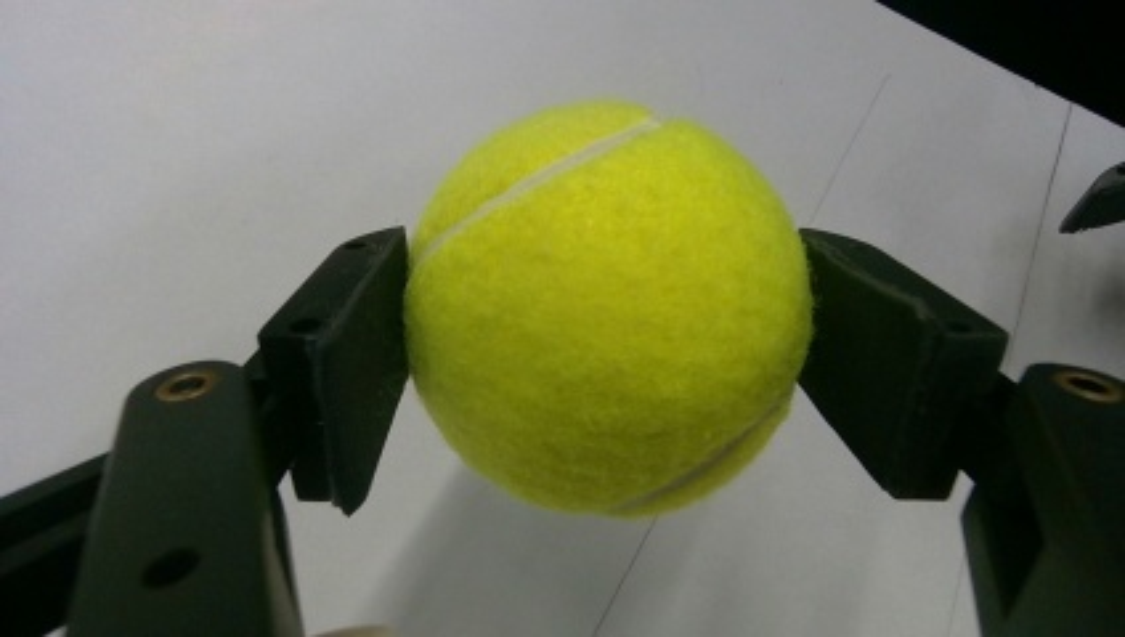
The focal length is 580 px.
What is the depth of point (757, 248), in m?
0.084
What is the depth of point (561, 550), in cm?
16.0
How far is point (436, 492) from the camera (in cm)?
16.1
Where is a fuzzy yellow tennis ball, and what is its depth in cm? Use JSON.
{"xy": [611, 298], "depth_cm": 7.8}
